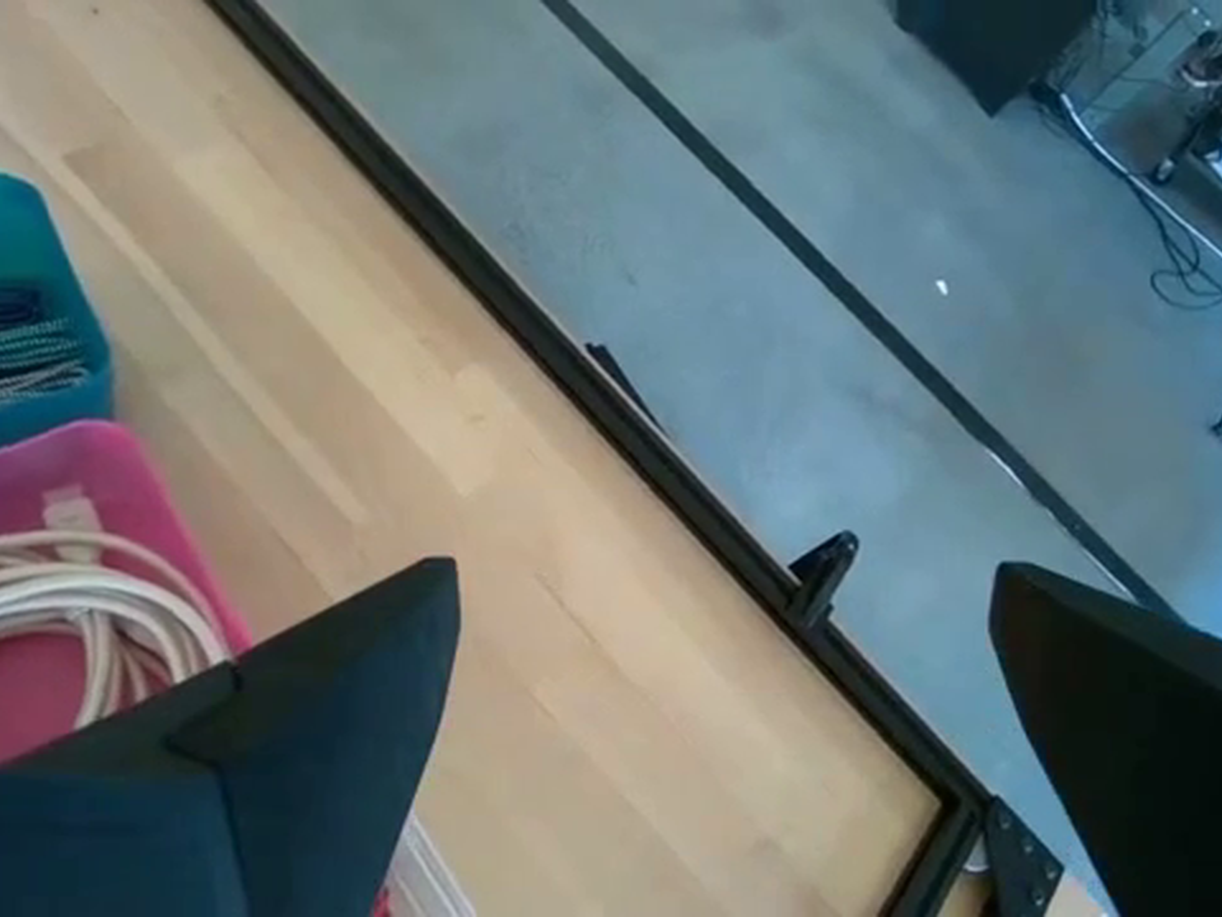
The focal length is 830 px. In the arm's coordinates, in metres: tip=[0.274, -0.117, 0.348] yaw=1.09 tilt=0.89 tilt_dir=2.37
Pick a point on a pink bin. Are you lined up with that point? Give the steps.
Pink bin: pixel (1, 701)
Spot straight below the gripper: (426, 806)
Error right in the image ≈ -0.190 m
Error up in the image ≈ 0.034 m
Image right, in the arm's axes = (cos(yaw), sin(yaw)) = (cos(1.09), sin(1.09)) = (0.462, 0.887)
Image up, in the arm's axes = (-sin(yaw), cos(yaw)) = (-0.887, 0.462)
Move = error right × image right + error up × image up = -0.190 × (0.462, 0.887) + 0.034 × (-0.887, 0.462) = (-0.118, -0.153) m
Goal = tip + move = (0.274, -0.117) + (-0.118, -0.153) = (0.156, -0.270) m
Length of the move = √((-0.118)² + (-0.153)²) = 0.193 m
Lined up (within 0.02 m)? 0.193 ≥ 0.02, so no
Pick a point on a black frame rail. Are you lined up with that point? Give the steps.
Black frame rail: pixel (793, 597)
Spot straight below the gripper: (426, 806)
Error right in the image ≈ 0.211 m
Error up in the image ≈ 0.130 m
Image right, in the arm's axes = (cos(yaw), sin(yaw)) = (cos(1.09), sin(1.09)) = (0.462, 0.887)
Image up, in the arm's axes = (-sin(yaw), cos(yaw)) = (-0.887, 0.462)
Move = error right × image right + error up × image up = 0.211 × (0.462, 0.887) + 0.130 × (-0.887, 0.462) = (-0.018, 0.247) m
Goal = tip + move = (0.274, -0.117) + (-0.018, 0.247) = (0.256, 0.130) m
Length of the move = √((-0.018)² + 0.247²) = 0.248 m
Lined up (within 0.02 m)? 0.248 ≥ 0.02, so no
